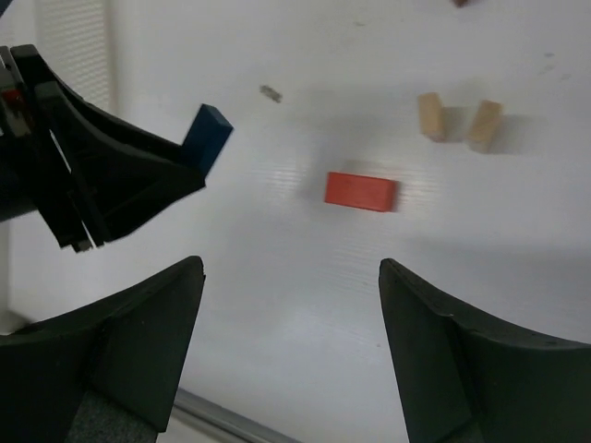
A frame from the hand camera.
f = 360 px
Measure the sideways offset of the blue block located at <210, 131> from the jaws. -> 6.2 cm to the left
What is the Euclidean distance from the gripper fingertips to the orange-red block located at <347, 189>? -> Approx. 19.7 cm
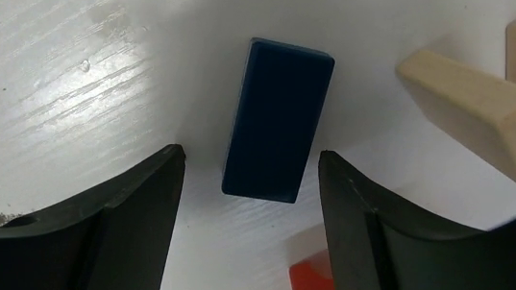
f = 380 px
Measure the sideways offset of the pale wood block located at <498, 117> from the jaws. -> 6.7 cm to the right
What is the Euclidean distance from the gripper fingertips to the dark blue block located at <286, 79>? -> Approx. 3.6 cm
